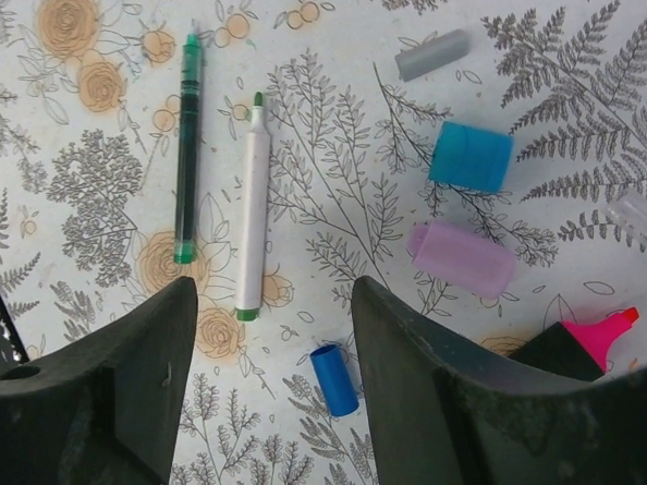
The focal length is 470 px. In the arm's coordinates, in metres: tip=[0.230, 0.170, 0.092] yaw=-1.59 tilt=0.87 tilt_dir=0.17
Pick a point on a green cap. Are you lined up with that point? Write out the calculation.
Green cap: at (246, 315)
Spot straight below the gripper: (314, 261)
Gap right in the picture ≈ -0.031 m
Gap up in the picture ≈ -0.027 m
Picture right, in the arm's axes = (cos(yaw), sin(yaw)) = (cos(-1.59), sin(-1.59)) = (-0.019, -1.000)
Picture up, in the arm's axes = (-sin(yaw), cos(yaw)) = (1.000, -0.019)
Move = gap right × picture right + gap up × picture up = -0.031 × (-0.019, -1.000) + (-0.027) × (1.000, -0.019) = (-0.026, 0.032) m
New position = tip + move = (0.230, 0.170) + (-0.026, 0.032) = (0.204, 0.202) m
Length of the move = √((-0.026)² + 0.032²) = 0.041 m
Lined up (within 0.02 m)? 0.041 ≥ 0.02, so no
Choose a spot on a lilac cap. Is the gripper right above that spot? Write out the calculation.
Lilac cap: at (459, 256)
Spot straight below the gripper: (314, 261)
Gap right in the picture ≈ 0.066 m
Gap up in the picture ≈ 0.004 m
Picture right, in the arm's axes = (cos(yaw), sin(yaw)) = (cos(-1.59), sin(-1.59)) = (-0.019, -1.000)
Picture up, in the arm's axes = (-sin(yaw), cos(yaw)) = (1.000, -0.019)
Move = gap right × picture right + gap up × picture up = 0.066 × (-0.019, -1.000) + 0.004 × (1.000, -0.019) = (0.003, -0.066) m
New position = tip + move = (0.230, 0.170) + (0.003, -0.066) = (0.233, 0.104) m
Length of the move = √(0.003² + (-0.066)²) = 0.066 m
Lined up (within 0.02 m)? 0.066 ≥ 0.02, so no
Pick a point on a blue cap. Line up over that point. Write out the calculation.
Blue cap: at (330, 370)
Spot straight below the gripper: (314, 261)
Gap right in the picture ≈ 0.010 m
Gap up in the picture ≈ -0.051 m
Picture right, in the arm's axes = (cos(yaw), sin(yaw)) = (cos(-1.59), sin(-1.59)) = (-0.019, -1.000)
Picture up, in the arm's axes = (-sin(yaw), cos(yaw)) = (1.000, -0.019)
Move = gap right × picture right + gap up × picture up = 0.010 × (-0.019, -1.000) + (-0.051) × (1.000, -0.019) = (-0.051, -0.009) m
New position = tip + move = (0.230, 0.170) + (-0.051, -0.009) = (0.179, 0.161) m
Length of the move = √((-0.051)² + (-0.009)²) = 0.052 m
Already lined up (within 0.02 m)? 0.052 ≥ 0.02, so no
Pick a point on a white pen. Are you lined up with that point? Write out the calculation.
White pen: at (256, 157)
Spot straight below the gripper: (314, 261)
Gap right in the picture ≈ -0.026 m
Gap up in the picture ≈ 0.051 m
Picture right, in the arm's axes = (cos(yaw), sin(yaw)) = (cos(-1.59), sin(-1.59)) = (-0.019, -1.000)
Picture up, in the arm's axes = (-sin(yaw), cos(yaw)) = (1.000, -0.019)
Move = gap right × picture right + gap up × picture up = -0.026 × (-0.019, -1.000) + 0.051 × (1.000, -0.019) = (0.051, 0.025) m
New position = tip + move = (0.230, 0.170) + (0.051, 0.025) = (0.281, 0.195) m
Length of the move = √(0.051² + 0.025²) = 0.057 m
Lined up (within 0.02 m)? 0.057 ≥ 0.02, so no
